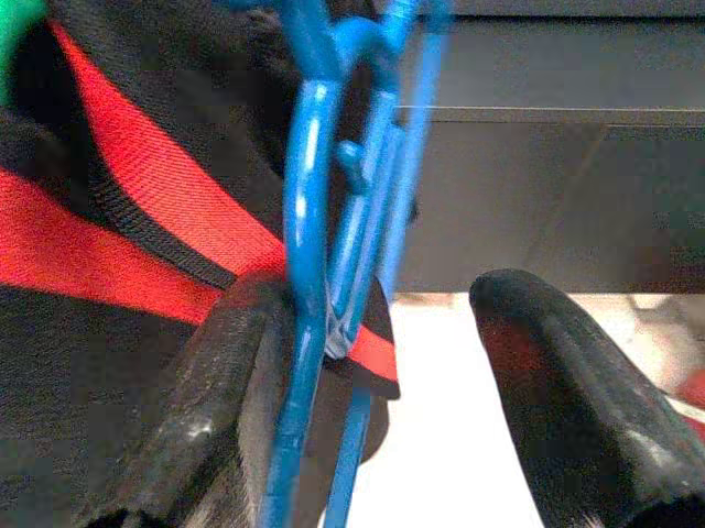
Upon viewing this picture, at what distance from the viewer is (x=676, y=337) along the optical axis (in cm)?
87.1

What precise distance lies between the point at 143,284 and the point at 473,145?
15.62 inches

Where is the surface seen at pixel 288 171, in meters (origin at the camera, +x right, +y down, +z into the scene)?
(-0.013, -0.017, 0.084)

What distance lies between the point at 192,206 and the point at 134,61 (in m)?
0.03

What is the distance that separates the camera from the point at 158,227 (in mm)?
89

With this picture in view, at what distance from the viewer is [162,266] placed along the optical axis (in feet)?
0.32

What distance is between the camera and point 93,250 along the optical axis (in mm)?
87

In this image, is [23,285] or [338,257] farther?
[338,257]

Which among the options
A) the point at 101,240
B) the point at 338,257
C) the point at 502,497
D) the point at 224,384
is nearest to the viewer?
the point at 224,384

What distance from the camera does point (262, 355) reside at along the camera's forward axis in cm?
7.0

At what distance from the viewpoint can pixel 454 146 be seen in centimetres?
44.0

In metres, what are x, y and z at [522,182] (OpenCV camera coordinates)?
(0.177, -0.088, 0.484)

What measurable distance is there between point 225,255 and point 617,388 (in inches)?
3.04

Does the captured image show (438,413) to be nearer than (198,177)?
No

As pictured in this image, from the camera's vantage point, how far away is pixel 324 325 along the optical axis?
99 millimetres

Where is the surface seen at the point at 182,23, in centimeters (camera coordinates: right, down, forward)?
(-3.4, -4.7, 8.7)

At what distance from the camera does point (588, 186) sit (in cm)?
49.4

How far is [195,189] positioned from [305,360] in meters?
0.04

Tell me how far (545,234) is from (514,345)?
527 mm

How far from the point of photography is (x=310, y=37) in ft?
0.25

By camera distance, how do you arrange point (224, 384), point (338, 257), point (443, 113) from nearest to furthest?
point (224, 384) < point (338, 257) < point (443, 113)

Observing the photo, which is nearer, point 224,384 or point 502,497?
point 224,384

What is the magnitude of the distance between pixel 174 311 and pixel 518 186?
1.490 ft
